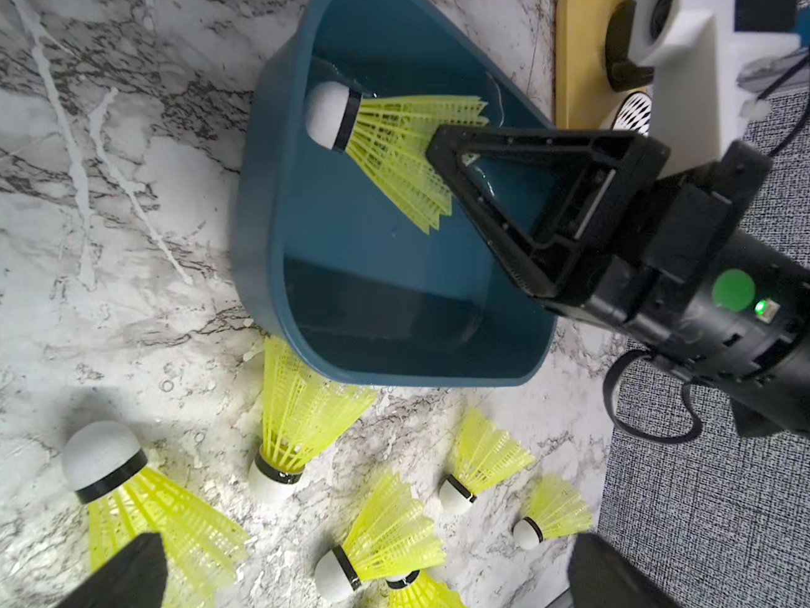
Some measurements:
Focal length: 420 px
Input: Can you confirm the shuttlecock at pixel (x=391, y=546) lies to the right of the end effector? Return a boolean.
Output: True
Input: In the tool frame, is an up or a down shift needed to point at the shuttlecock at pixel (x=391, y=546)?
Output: Down
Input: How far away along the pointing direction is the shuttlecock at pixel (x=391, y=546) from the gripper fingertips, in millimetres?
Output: Approximately 106 mm
